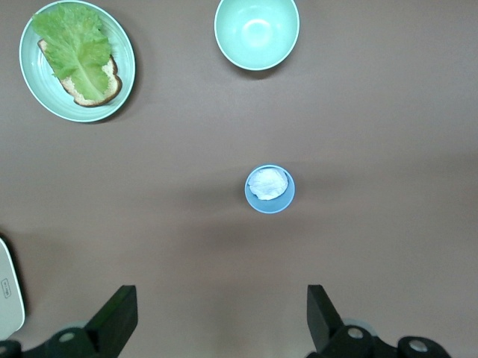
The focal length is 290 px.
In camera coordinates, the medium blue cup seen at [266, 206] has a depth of 54.7 cm.
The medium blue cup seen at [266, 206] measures 9.2 cm across.
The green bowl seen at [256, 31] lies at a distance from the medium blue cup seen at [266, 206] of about 31.2 cm.
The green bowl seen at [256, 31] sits 49.9 cm from the camera.
